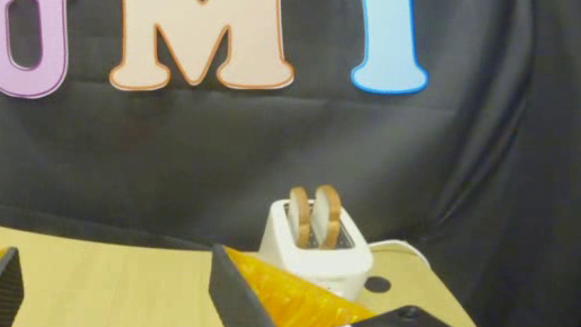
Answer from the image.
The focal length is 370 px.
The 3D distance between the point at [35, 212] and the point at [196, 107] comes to 467 mm.
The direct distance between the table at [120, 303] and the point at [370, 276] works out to 438 mm.
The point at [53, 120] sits 619 mm from the camera.
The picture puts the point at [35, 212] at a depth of 670 mm.
